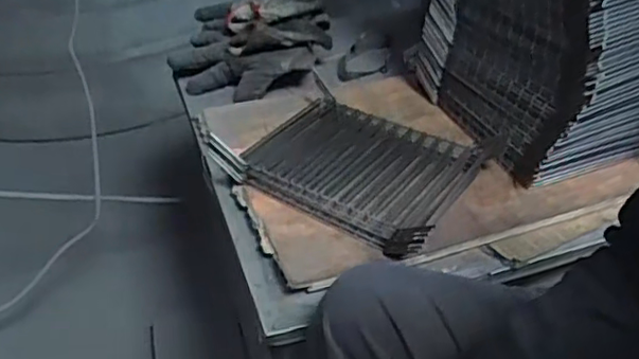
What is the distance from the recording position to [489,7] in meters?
0.826

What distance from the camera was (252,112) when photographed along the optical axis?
37.03 inches

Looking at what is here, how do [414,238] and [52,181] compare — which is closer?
[414,238]

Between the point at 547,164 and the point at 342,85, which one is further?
the point at 342,85

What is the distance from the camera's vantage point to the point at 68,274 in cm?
120.4

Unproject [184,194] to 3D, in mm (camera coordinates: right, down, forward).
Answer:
(-250, 27, 1229)

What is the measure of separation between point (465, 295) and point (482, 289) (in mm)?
19

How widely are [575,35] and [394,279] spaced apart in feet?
1.155

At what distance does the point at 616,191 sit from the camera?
31.72 inches

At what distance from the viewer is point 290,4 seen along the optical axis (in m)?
1.025

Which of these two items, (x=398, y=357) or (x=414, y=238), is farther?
(x=414, y=238)

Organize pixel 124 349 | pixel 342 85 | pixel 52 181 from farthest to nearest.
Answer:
pixel 52 181, pixel 124 349, pixel 342 85

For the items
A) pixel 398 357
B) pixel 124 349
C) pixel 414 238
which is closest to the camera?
pixel 398 357

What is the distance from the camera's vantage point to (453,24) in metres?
0.895

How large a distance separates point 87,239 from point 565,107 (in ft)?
2.831

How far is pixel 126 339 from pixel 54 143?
68.8 cm

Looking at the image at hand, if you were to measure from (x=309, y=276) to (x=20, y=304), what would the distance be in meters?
0.725

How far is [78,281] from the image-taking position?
1211 millimetres

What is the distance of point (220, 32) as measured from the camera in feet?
3.412

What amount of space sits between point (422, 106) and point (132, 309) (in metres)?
0.670

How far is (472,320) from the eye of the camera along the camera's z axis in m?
0.559

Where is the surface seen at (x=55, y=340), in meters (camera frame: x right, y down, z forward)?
(-0.471, 0.288, 1.200)

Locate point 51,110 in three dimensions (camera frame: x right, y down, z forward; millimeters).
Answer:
(-658, -170, 1634)
